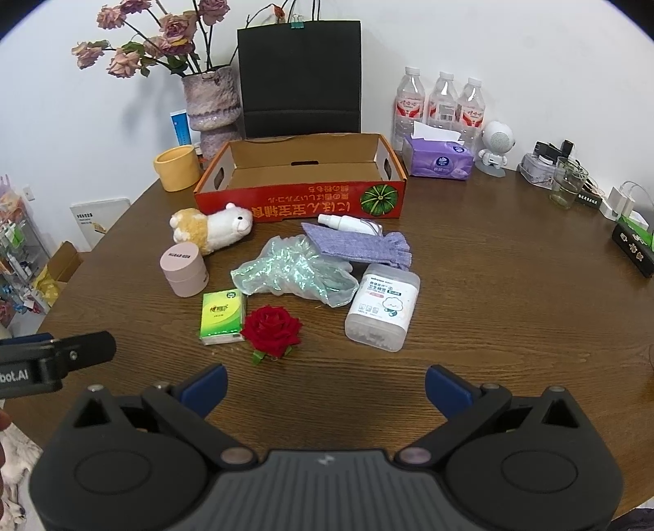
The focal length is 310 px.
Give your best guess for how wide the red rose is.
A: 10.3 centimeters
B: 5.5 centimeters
B
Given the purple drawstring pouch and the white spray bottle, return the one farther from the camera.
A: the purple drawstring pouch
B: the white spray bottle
B
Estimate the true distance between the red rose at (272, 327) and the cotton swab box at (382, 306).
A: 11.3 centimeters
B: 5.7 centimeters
A
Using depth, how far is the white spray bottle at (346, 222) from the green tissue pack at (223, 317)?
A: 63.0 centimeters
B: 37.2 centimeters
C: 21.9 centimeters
C
